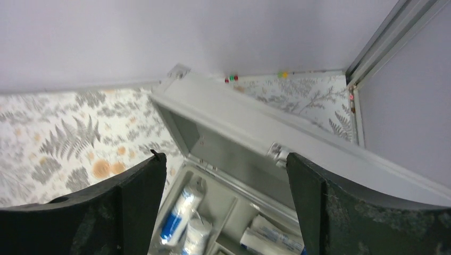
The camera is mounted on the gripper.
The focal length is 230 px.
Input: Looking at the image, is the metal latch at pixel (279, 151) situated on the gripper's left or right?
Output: right
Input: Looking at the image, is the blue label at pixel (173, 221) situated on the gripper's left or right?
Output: left
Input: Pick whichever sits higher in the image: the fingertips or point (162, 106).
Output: Point (162, 106).
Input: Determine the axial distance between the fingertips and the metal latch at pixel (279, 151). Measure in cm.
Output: 1.2
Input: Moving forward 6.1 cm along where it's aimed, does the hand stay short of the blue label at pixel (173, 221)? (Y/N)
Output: N.
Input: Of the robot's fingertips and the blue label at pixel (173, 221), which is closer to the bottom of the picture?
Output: The blue label at pixel (173, 221).
